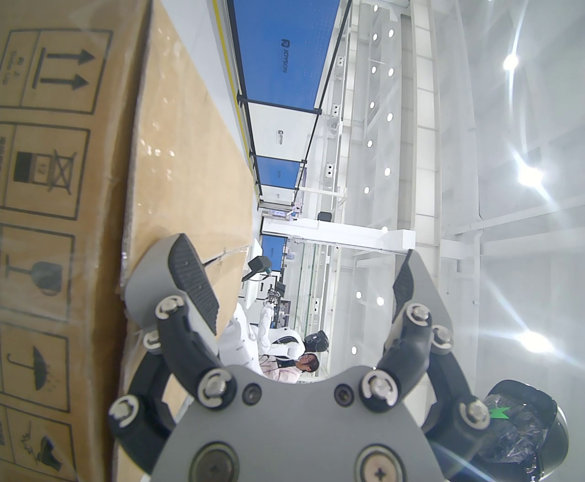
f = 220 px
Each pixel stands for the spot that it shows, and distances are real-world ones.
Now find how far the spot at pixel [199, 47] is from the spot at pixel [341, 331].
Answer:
6.83 meters
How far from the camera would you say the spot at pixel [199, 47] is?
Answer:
1.64 meters
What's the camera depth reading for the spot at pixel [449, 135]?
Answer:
4.68 meters
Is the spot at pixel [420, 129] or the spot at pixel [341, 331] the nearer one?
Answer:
the spot at pixel [420, 129]
